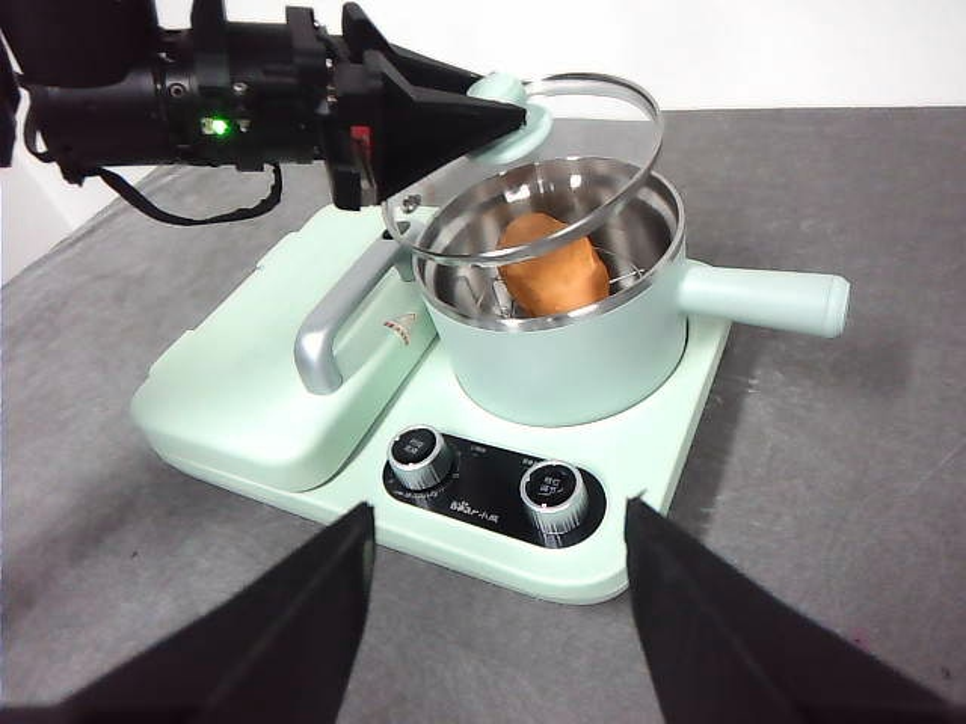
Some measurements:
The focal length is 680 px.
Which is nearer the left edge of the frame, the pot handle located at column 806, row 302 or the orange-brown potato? the orange-brown potato
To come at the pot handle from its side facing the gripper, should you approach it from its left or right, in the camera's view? left
